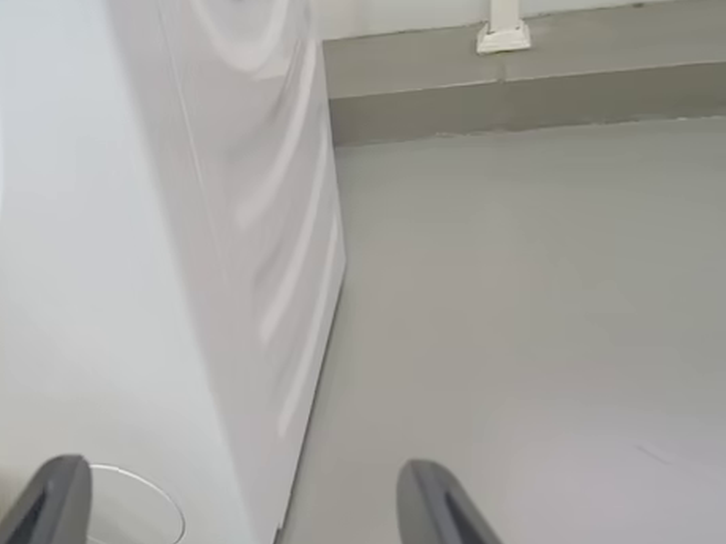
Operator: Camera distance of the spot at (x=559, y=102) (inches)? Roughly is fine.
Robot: 43 in
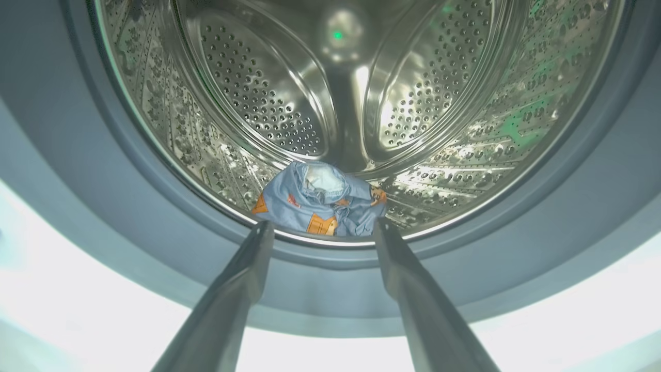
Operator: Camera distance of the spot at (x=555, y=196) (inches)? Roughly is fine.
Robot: 6 in
